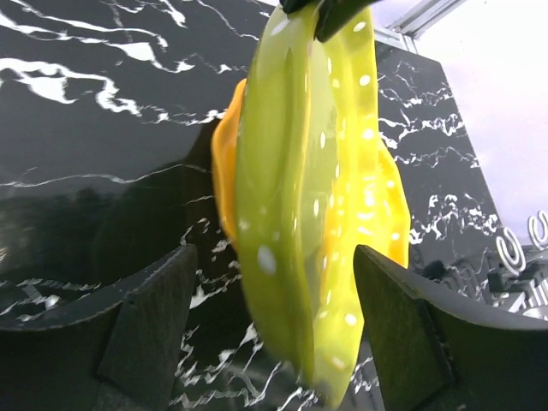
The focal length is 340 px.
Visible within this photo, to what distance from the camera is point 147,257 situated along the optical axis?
0.180m

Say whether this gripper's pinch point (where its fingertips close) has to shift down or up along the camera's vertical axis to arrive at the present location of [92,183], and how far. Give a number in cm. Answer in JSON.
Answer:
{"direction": "up", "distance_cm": 3.3}

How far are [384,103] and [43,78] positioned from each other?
0.332 m

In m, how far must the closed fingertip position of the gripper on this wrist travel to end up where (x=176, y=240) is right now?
0.070

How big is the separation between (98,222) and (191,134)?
0.081m

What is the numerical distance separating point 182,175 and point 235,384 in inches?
4.94

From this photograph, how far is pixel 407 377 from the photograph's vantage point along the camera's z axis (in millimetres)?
87

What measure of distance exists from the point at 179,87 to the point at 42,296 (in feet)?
0.479

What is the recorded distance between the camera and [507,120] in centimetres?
49.2

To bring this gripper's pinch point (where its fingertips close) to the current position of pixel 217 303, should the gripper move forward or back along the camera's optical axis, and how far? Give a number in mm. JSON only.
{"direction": "forward", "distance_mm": 47}

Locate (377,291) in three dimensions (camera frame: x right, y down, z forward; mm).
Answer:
(34, 28, 113)

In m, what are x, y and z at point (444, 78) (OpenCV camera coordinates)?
(0.272, -0.213, 0.541)

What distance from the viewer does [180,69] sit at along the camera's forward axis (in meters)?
0.226

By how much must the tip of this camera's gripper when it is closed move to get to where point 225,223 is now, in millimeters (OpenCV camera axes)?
(-29, -11, 49)

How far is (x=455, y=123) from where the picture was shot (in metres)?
0.516

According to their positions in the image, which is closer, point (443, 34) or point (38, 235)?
point (38, 235)

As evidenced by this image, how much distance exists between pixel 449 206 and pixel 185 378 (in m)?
0.375

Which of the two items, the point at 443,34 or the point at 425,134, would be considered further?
the point at 443,34

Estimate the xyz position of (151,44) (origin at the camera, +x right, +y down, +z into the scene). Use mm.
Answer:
(-83, -108, 218)

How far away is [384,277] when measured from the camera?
10.4 centimetres

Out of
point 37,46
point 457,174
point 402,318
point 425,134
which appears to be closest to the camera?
point 402,318

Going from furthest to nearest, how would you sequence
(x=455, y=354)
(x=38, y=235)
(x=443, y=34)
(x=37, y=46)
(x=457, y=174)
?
1. (x=443, y=34)
2. (x=457, y=174)
3. (x=37, y=46)
4. (x=38, y=235)
5. (x=455, y=354)

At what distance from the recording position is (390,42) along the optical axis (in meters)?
0.472

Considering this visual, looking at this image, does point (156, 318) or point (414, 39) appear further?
point (414, 39)

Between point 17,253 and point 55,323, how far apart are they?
10.9 cm

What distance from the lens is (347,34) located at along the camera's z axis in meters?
0.170

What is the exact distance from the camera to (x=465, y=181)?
475mm
